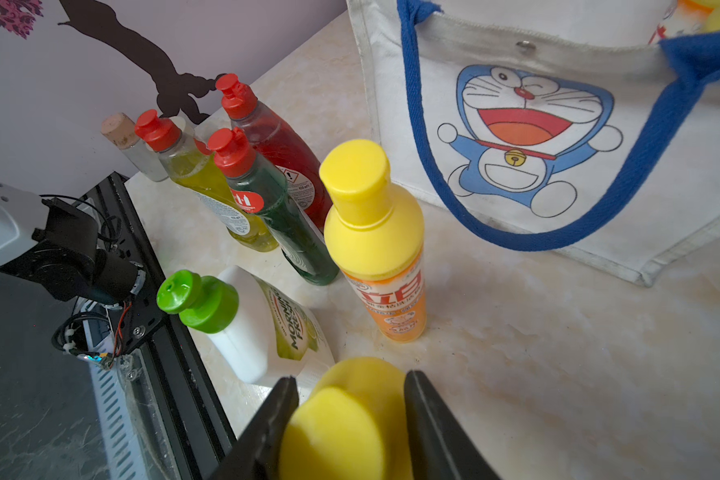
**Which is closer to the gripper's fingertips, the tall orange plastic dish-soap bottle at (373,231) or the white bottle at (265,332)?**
The tall orange plastic dish-soap bottle

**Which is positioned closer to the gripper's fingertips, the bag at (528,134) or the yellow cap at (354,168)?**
The yellow cap

